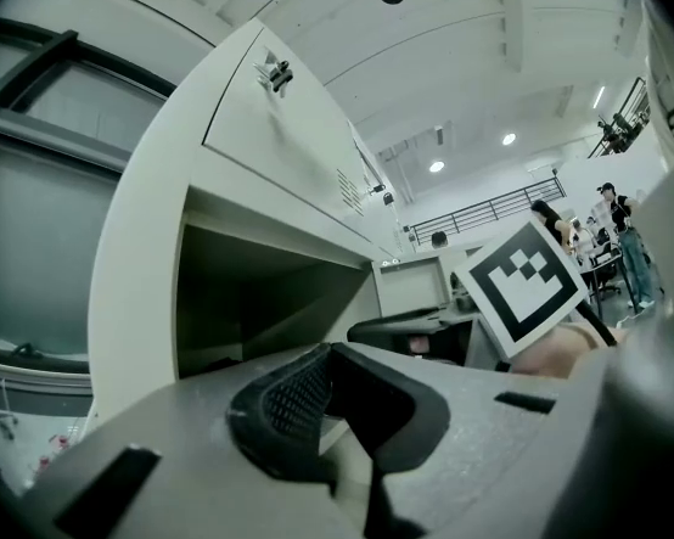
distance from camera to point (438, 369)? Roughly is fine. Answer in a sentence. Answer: Point (438, 369) lies at roughly 7 cm from the camera.
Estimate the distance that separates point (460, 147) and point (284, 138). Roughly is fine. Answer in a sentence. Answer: Going straight from point (460, 147) to point (284, 138) covers 636 cm.
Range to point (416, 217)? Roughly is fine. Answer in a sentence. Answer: Point (416, 217) appears at a camera distance of 609 cm.
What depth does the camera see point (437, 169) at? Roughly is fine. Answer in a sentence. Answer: The range from the camera to point (437, 169) is 484 cm.
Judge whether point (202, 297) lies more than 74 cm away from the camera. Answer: No
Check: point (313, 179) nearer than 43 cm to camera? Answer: Yes
